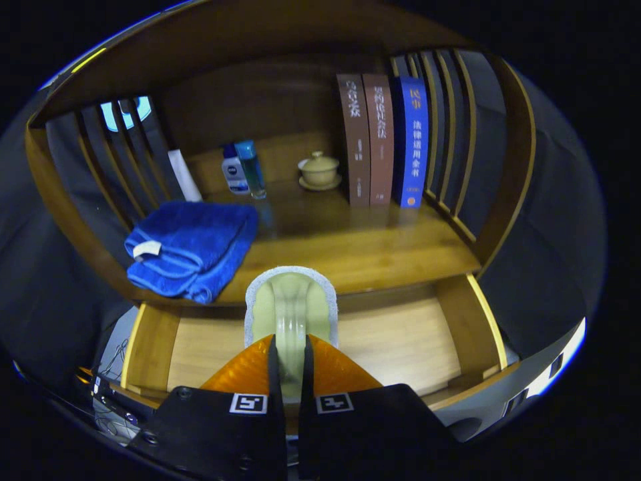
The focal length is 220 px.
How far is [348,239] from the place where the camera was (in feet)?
1.027

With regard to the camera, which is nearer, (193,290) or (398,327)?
(193,290)

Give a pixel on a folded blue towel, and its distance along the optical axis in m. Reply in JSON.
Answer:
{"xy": [191, 248], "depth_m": 0.239}

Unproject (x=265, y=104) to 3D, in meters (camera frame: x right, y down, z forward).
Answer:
(-0.100, -0.322, 0.355)

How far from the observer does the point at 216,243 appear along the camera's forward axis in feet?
0.846

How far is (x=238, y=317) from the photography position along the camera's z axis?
34.2cm

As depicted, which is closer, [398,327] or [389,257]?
[389,257]

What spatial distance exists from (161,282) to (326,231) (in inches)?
9.98

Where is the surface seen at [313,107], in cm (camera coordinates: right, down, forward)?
(-0.4, -31.4, 37.0)

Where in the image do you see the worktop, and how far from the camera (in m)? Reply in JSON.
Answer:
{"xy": [328, 247], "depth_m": 0.304}

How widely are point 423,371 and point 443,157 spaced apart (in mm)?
377

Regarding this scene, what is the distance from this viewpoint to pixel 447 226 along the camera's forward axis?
0.315 m

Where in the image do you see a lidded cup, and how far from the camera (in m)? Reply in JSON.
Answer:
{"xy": [318, 171], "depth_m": 0.383}

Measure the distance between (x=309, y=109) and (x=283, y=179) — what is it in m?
0.199

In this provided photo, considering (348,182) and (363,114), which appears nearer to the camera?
(363,114)

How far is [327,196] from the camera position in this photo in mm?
413

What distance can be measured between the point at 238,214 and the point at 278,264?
0.340 feet

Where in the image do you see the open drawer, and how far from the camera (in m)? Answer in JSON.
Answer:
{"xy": [395, 341], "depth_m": 0.293}

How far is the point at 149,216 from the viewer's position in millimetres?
271

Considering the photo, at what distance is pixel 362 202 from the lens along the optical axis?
1.223 feet

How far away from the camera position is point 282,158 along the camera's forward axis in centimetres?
45.2
